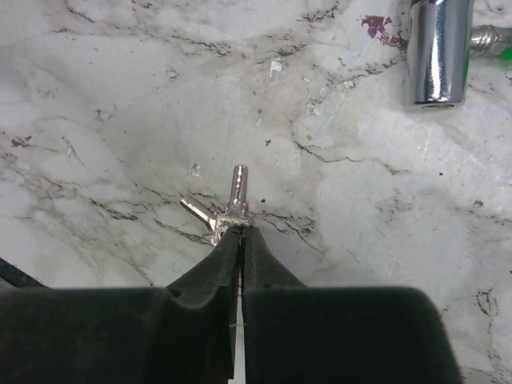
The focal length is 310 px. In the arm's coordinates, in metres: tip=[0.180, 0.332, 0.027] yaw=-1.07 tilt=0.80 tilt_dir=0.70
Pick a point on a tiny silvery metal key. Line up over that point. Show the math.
Tiny silvery metal key: pixel (235, 214)
Where the gripper would land: (252, 229)
Gap right in the picture ≈ -0.007 m
Gap up in the picture ≈ 0.008 m
Picture right, in the arm's axes = (cos(yaw), sin(yaw)) = (cos(-1.07), sin(-1.07)) = (0.480, -0.877)
Picture up, in the arm's axes = (-sin(yaw), cos(yaw)) = (0.877, 0.480)
Move = gap right · picture right + gap up · picture up = -0.007 · (0.480, -0.877) + 0.008 · (0.877, 0.480) = (0.004, 0.010) m
Target = tip + move = (0.180, 0.332) + (0.004, 0.010) = (0.184, 0.342) m
Length of the move = √(0.004² + 0.010²) = 0.011 m
Lined up before the move (within 0.02 m)? 0.011 < 0.02, so yes
